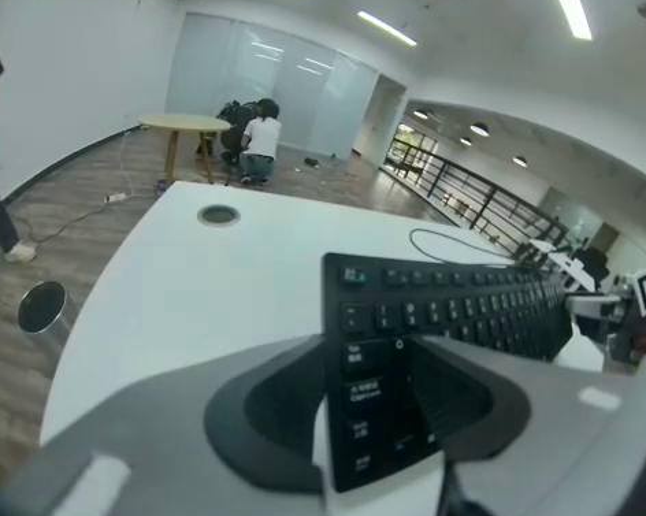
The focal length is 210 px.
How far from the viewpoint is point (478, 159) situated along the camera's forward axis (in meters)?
4.35

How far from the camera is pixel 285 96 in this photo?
3423 mm

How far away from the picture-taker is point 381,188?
346.5 cm

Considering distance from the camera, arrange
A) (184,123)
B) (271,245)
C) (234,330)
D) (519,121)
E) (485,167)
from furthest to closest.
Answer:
1. (485,167)
2. (519,121)
3. (184,123)
4. (271,245)
5. (234,330)

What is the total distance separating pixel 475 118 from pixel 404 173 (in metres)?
2.46

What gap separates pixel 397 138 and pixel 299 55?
295.4 cm

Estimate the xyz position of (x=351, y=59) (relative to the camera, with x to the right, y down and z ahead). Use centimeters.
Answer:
(38.9, -397.6, 312.1)

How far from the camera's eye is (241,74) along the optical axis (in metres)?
2.98

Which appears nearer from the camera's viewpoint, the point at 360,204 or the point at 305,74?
the point at 360,204

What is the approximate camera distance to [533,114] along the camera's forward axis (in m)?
1.55

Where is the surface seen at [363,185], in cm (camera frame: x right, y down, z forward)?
(64.6, -120.6, 325.9)

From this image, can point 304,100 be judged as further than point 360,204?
Yes

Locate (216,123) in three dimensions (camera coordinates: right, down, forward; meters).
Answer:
(-0.666, -0.782, 1.074)

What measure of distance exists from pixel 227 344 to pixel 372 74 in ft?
17.04

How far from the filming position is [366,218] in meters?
0.43

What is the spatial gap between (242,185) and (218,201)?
76.89 inches

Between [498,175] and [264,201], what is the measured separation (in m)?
6.34

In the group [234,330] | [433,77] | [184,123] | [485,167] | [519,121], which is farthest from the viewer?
[485,167]

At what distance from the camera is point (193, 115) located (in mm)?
1206

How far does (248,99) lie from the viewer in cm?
330.7

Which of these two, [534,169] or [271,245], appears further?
[534,169]

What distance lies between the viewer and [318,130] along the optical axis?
157.70 inches

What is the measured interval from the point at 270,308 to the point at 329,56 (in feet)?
15.93
